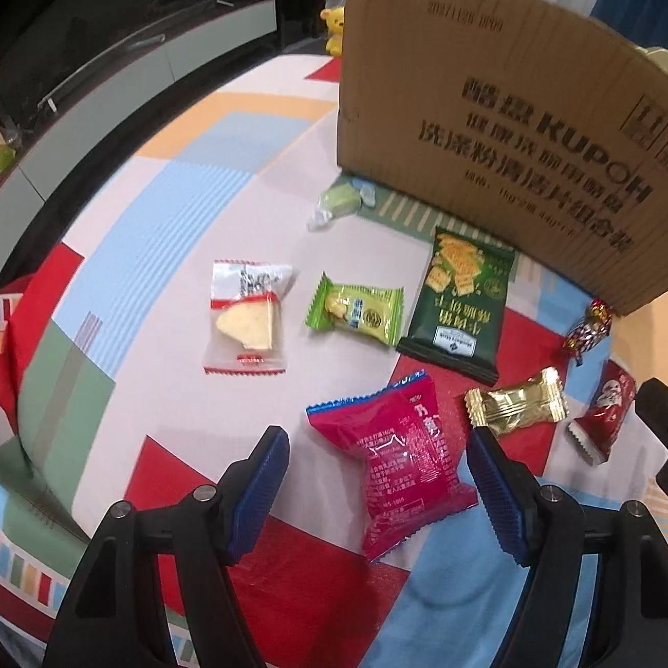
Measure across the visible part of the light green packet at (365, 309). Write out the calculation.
Real size ≈ 4.5 cm
Endpoints: (313, 298), (401, 318)
Size in pixels = √((401 - 313)² + (318 - 298)²) = 90 px
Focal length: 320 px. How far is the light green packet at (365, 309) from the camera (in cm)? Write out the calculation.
Depth = focal length × real size / size in pixels = 320 × 4.5 / 90 = 16.0 cm
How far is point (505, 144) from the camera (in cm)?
12.1
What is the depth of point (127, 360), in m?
0.14
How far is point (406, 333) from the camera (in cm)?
16.1
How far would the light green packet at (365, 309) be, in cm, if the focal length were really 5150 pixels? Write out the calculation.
Depth = focal length × real size / size in pixels = 5150 × 4.5 / 90 = 257.5 cm
